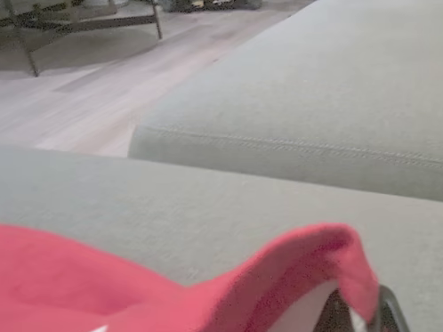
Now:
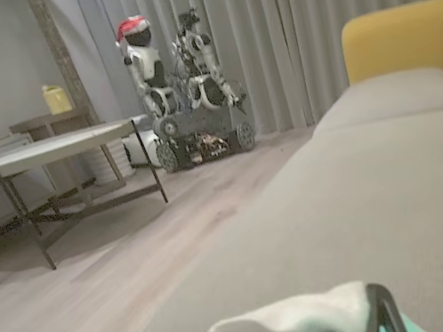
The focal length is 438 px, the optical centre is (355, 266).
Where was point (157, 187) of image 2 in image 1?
[154, 19]
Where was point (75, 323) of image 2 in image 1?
[57, 126]
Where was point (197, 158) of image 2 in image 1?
[197, 3]
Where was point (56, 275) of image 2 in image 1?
[38, 82]
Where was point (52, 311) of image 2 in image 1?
[34, 112]
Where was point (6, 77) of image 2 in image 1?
out of view
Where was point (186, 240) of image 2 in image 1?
[178, 78]
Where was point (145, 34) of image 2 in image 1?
out of view
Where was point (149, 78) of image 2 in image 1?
out of view
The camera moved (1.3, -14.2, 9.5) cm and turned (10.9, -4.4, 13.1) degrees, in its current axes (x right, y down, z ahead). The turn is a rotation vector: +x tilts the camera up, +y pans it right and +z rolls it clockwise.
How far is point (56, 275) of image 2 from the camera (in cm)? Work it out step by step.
Match in image 1: (38, 82)
Lens distortion: too large to triangulate
Depth ≈ 179.4 cm
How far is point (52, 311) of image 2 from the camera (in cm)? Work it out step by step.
Match in image 1: (34, 112)
Lens distortion: too large to triangulate
Depth ≈ 149.4 cm
